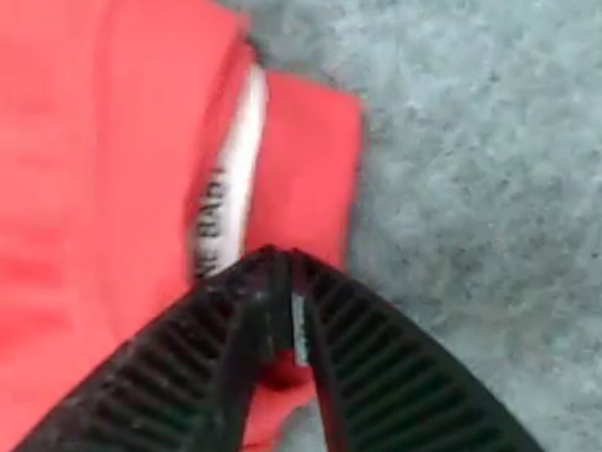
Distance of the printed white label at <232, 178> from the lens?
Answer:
roughly 123 mm
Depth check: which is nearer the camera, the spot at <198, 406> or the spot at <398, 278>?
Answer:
the spot at <198, 406>
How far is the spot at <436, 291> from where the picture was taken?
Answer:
roughly 137 mm
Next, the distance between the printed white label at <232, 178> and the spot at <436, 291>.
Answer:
roughly 45 mm
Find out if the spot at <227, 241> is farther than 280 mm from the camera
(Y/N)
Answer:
N
